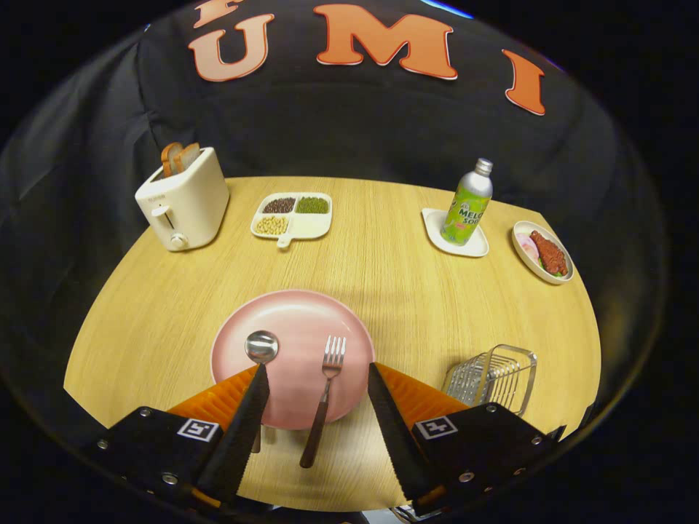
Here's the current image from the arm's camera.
what depth is the pale wooden desk near [371, 255] at
[inches]

16.5

In this image, which is closer: the surface at [406, 426] or the brown handle near [323, 399]?

surface at [406, 426]

what is distance of the surface at [457, 343] to the camera
[inches]

11.8

How far is the round pink plate near [297, 327] from me, looking through this camera, in inches?

11.8

How far away does the surface at [473, 220] sit from the point where this was shot, in inches?

15.4

Depth-wise, which is further back, the surface at [337, 196] or the surface at [336, 164]?

surface at [336, 164]

need distance the surface at [337, 196] to the surface at [473, 220]
[inches]

12.6

Depth to the surface at [156, 382], please. [inches]

8.4

